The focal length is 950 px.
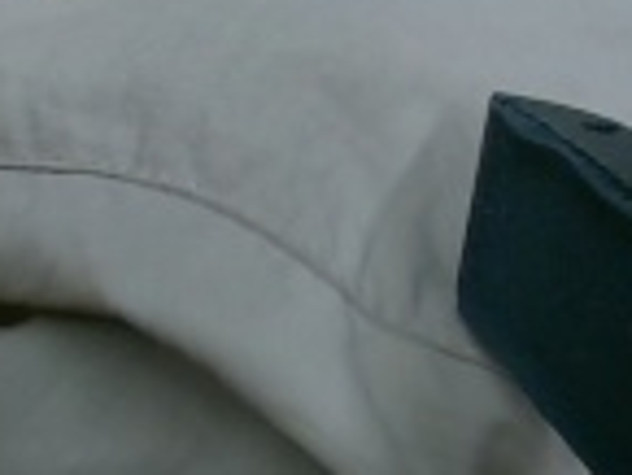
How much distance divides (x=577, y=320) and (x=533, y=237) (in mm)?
10

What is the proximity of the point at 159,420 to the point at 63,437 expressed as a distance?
1.4 centimetres

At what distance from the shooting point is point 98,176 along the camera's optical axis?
0.145 metres

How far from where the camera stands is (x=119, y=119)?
0.149m

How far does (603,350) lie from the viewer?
0.096 meters

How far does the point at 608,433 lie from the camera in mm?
96

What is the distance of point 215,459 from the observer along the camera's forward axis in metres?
0.137

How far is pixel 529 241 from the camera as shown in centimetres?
10.6

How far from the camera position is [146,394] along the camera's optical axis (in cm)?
14.0

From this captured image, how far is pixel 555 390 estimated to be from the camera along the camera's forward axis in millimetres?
103

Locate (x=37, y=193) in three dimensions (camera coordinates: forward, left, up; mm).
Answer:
(143, 43, 7)

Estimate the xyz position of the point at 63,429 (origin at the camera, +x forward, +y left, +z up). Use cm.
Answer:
(13.3, 3.6, -2.8)

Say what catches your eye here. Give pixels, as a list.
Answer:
- shorts (285,246)
